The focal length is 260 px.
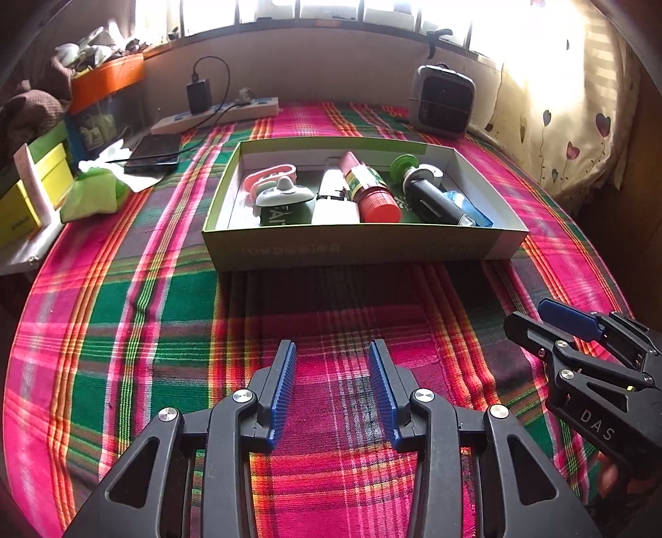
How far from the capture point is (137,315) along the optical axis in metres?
0.136

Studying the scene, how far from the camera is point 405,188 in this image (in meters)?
0.209

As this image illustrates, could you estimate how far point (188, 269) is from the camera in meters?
0.161

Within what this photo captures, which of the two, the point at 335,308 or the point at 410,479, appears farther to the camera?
the point at 335,308

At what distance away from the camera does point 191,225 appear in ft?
0.623

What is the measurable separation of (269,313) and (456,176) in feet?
0.838

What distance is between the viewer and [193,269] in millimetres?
161

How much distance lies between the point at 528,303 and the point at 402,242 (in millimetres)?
123

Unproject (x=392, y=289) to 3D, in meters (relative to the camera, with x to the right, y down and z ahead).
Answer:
(0.040, 0.005, 0.161)

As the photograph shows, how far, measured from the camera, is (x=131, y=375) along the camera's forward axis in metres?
0.110

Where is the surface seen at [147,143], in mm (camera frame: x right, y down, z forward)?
(-274, -208, 268)

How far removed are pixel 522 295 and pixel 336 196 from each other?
176 mm

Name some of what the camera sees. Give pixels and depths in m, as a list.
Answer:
- red cap (372, 194): 0.174 m
- pink looped clip (269, 174): 0.212 m
- white rectangular charger block (335, 209): 0.172 m

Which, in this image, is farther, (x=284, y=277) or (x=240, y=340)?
(x=284, y=277)

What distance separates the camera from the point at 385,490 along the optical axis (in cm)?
8.8

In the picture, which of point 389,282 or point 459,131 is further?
point 459,131

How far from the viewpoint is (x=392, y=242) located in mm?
155

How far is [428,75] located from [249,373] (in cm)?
48.4
